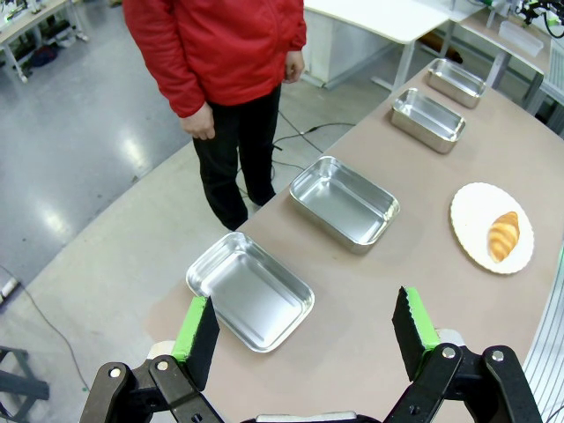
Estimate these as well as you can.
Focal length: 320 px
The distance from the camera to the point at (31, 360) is 119 cm.
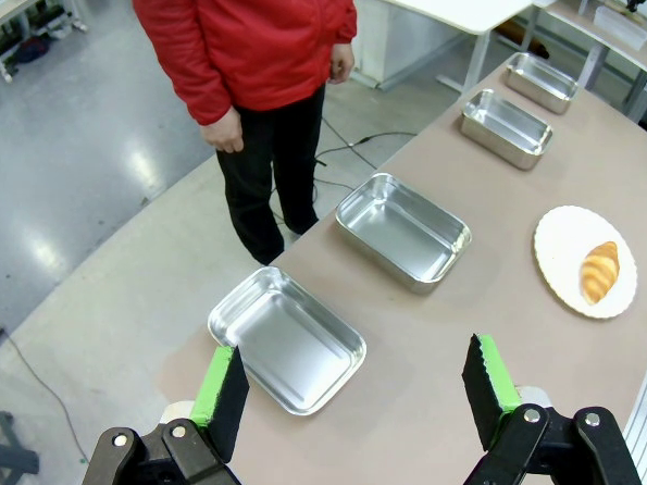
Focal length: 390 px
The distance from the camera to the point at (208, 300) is 153 cm.
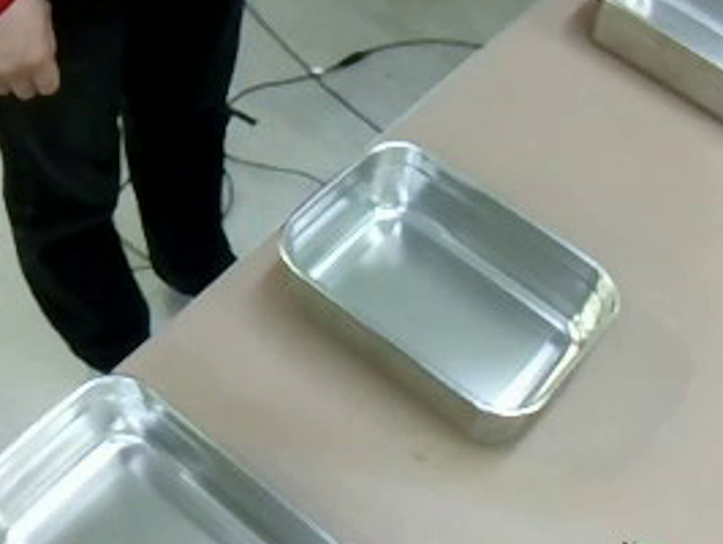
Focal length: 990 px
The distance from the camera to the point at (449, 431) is 57 cm.
